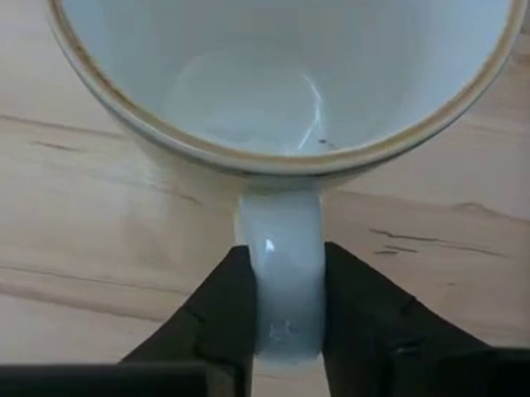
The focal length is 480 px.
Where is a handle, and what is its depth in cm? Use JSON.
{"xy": [278, 214], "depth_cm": 9.2}
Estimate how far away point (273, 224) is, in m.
0.092
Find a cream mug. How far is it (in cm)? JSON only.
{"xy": [284, 40], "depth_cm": 14.0}
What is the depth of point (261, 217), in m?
0.093
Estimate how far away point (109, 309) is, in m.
0.190
